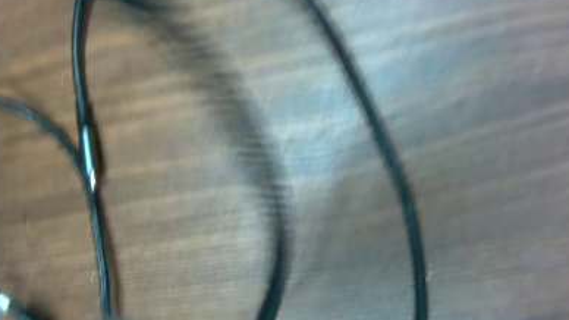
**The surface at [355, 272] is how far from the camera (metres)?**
0.207 metres

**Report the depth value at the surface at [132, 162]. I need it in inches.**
8.8 inches

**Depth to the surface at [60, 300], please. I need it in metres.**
0.234 metres

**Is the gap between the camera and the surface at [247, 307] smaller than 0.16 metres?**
no

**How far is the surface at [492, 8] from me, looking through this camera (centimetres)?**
19.3 centimetres

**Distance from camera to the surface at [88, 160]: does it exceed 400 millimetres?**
no

